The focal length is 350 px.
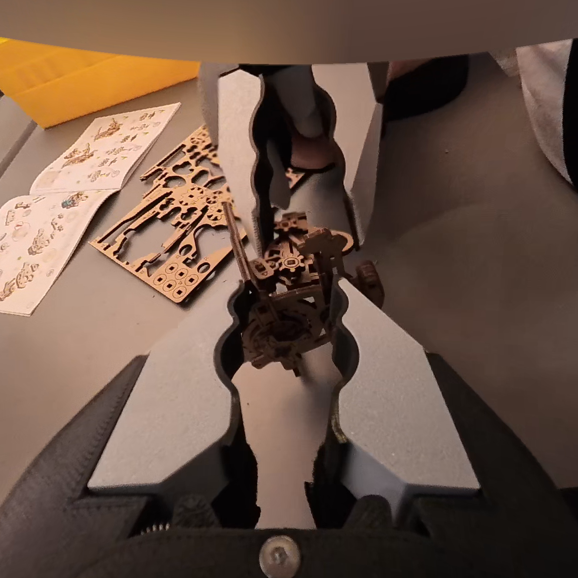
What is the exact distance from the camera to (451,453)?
0.066 m

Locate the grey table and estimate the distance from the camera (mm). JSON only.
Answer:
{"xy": [506, 326], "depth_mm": 173}

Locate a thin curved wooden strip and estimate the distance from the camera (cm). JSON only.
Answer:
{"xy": [235, 240], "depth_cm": 15.1}

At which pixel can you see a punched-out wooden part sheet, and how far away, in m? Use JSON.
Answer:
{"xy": [172, 231], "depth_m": 0.299}

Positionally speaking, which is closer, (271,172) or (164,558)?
(164,558)

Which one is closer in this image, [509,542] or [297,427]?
[509,542]

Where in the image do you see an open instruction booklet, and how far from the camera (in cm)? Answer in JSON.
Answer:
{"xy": [55, 208], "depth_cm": 35.9}

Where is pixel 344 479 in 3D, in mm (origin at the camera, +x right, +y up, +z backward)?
(12, -41, -72)

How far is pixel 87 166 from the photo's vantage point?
40.7 centimetres

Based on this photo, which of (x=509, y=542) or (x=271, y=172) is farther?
(x=271, y=172)

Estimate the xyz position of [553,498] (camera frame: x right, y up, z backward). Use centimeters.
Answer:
(4.6, -3.7, -5.8)

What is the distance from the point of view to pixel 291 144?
220 millimetres

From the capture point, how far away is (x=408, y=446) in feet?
0.221

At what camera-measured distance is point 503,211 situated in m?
0.216

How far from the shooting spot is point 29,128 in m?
0.555

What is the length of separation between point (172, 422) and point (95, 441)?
1.5 centimetres

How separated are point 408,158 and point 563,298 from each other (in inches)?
5.79

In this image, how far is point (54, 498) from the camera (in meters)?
0.059

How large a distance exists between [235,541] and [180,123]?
0.445 meters

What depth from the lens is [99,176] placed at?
38.5cm

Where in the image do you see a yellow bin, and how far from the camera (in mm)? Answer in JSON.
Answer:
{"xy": [91, 82], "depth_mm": 478}

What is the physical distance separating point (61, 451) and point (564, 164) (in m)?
0.266
